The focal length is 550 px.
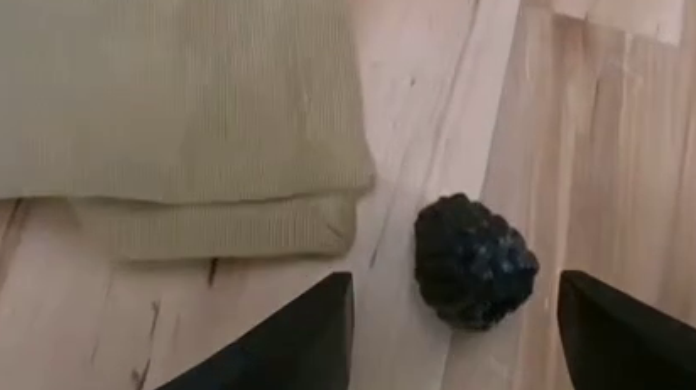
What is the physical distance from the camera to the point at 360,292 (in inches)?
4.56

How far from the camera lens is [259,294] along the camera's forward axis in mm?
116

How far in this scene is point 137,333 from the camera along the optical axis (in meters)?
0.114

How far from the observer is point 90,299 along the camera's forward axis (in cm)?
11.6

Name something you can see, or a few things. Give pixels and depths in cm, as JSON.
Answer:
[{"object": "folded brown bag", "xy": [115, 49], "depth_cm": 12.6}, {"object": "small berry", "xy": [477, 262], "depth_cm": 9.9}]

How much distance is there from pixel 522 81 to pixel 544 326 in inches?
2.33

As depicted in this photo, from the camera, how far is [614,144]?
12.6 centimetres

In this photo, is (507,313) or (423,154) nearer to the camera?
(507,313)

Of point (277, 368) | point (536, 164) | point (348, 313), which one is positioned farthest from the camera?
point (536, 164)

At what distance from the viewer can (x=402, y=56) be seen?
0.438 feet

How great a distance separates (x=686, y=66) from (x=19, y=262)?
16.2 centimetres

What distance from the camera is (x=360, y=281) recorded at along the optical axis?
11.6 centimetres

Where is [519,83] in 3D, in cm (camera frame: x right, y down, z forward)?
(4.2, -2.7, 13.1)

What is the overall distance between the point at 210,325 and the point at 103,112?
50mm

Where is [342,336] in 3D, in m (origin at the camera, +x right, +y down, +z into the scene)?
(-0.001, 0.024, 0.093)

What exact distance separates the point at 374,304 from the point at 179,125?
0.182 feet

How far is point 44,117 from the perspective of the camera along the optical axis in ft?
0.414

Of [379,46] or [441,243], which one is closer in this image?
[441,243]
